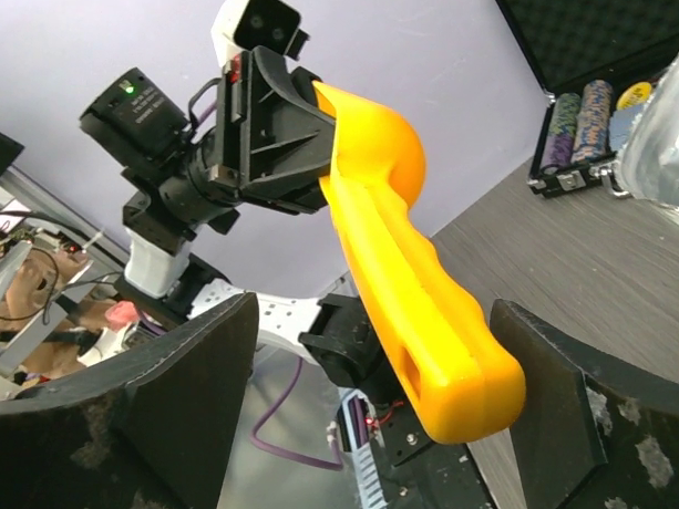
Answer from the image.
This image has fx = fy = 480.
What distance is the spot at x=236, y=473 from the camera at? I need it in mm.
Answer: 691 mm
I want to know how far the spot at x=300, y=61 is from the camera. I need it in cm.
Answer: 68.6 cm
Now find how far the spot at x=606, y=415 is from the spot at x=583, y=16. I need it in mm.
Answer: 737 mm
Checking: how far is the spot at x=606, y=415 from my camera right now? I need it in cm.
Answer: 7.0 cm
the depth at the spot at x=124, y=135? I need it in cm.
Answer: 35.5 cm
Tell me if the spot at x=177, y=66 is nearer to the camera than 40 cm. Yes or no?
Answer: no
